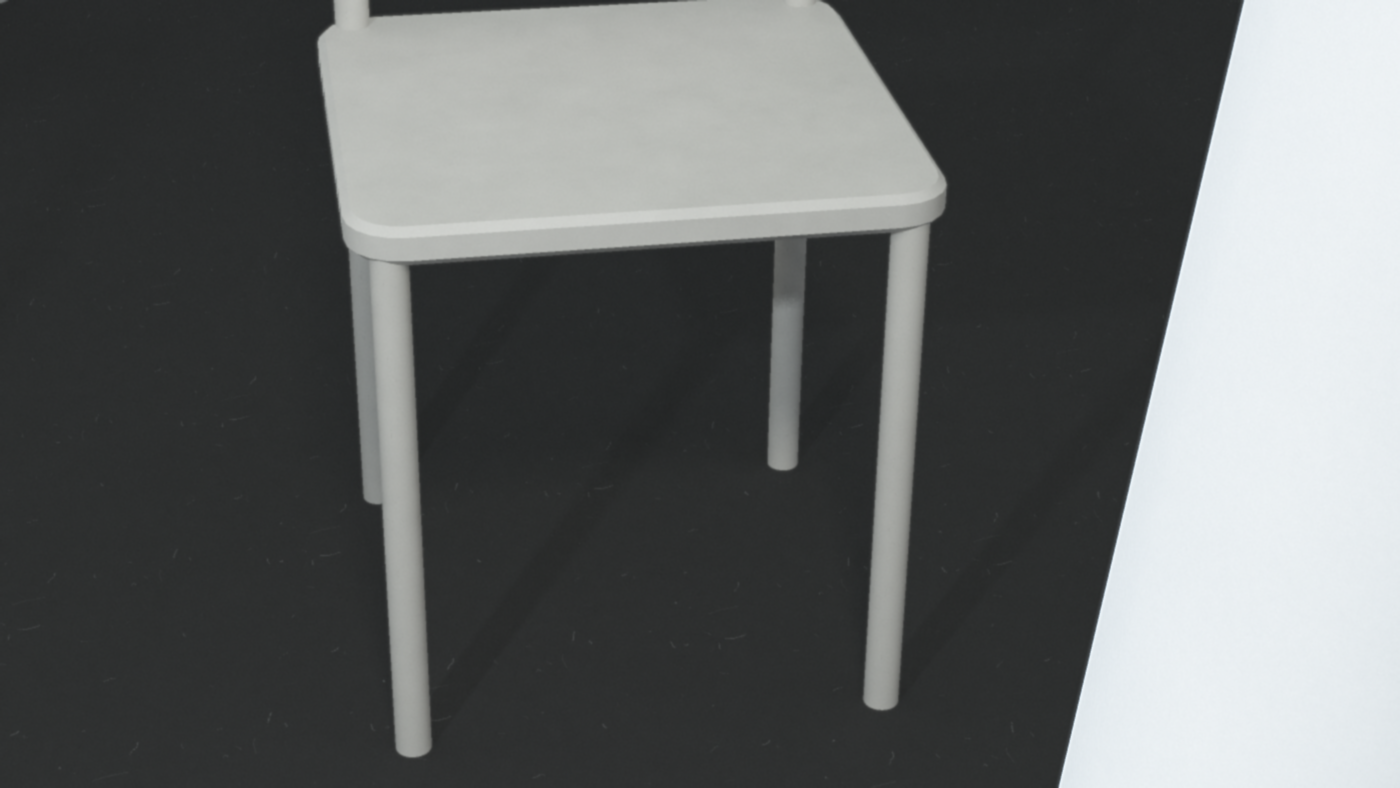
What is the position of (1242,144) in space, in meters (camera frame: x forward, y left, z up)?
(0.215, -0.047, 0.022)

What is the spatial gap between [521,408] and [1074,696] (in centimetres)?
66.8

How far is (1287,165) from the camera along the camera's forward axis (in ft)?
0.682

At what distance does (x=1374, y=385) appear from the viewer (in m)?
0.206

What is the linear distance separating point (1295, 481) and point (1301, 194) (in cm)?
2.6

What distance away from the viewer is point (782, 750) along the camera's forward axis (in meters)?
1.965

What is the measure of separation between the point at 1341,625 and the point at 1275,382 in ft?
0.074

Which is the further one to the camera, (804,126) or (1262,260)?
(804,126)

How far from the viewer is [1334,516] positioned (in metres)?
0.214

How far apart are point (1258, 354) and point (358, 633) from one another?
192.1 centimetres

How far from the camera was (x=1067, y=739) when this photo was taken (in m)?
1.984

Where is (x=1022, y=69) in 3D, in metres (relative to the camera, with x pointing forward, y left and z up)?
(3.223, -0.419, 0.421)

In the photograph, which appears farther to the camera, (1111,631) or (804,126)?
(804,126)

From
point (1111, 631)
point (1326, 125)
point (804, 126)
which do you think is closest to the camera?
point (1326, 125)

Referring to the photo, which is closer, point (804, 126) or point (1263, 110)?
point (1263, 110)

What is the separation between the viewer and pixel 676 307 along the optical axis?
2.625 metres

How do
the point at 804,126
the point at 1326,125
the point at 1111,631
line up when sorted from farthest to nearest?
the point at 804,126 > the point at 1111,631 > the point at 1326,125

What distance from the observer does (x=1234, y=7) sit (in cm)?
343.4

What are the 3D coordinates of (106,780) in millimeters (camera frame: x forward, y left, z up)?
(1920, 459, -299)

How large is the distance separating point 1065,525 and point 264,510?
0.730 metres

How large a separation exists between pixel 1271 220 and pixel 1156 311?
2.463 metres

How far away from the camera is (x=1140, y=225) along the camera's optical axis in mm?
2818

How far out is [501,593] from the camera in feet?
7.060
